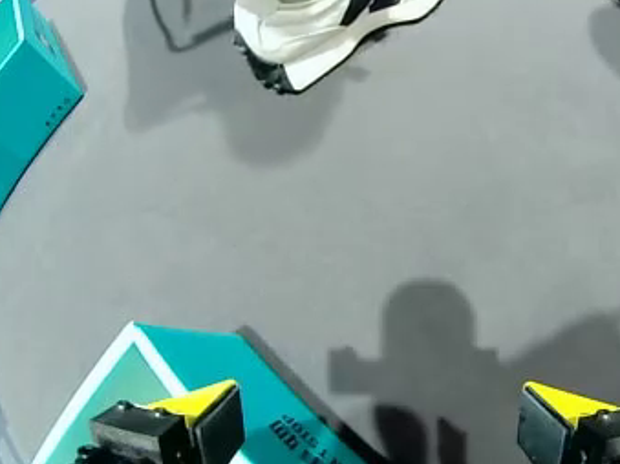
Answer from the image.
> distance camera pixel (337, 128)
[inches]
13.6in
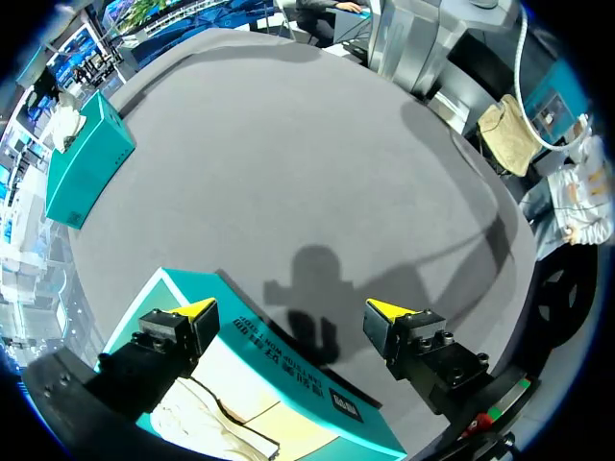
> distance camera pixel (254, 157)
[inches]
13.4in
